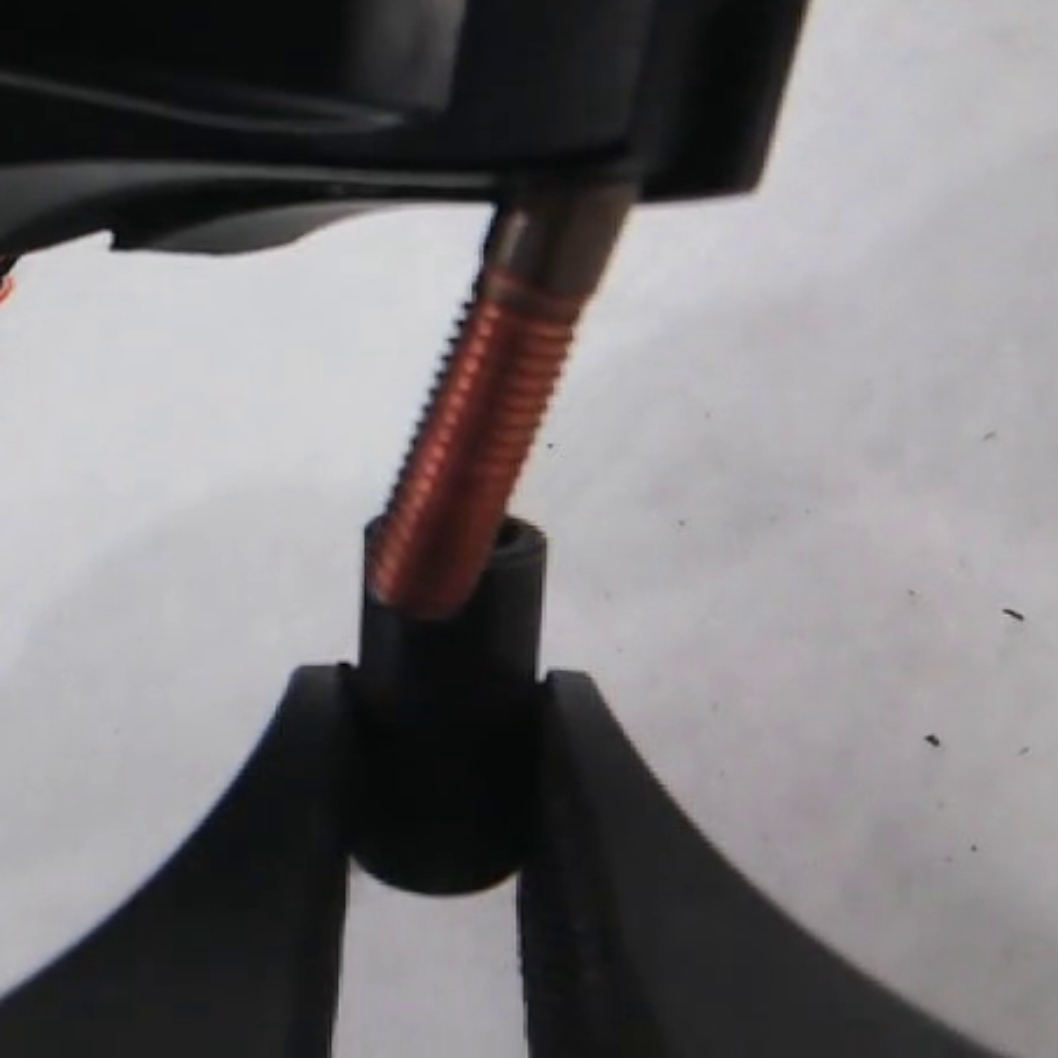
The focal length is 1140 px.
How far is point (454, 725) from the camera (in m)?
0.108
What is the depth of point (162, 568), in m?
0.408
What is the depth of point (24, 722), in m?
0.409
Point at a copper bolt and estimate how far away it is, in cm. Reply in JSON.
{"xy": [552, 241], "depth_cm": 8.3}
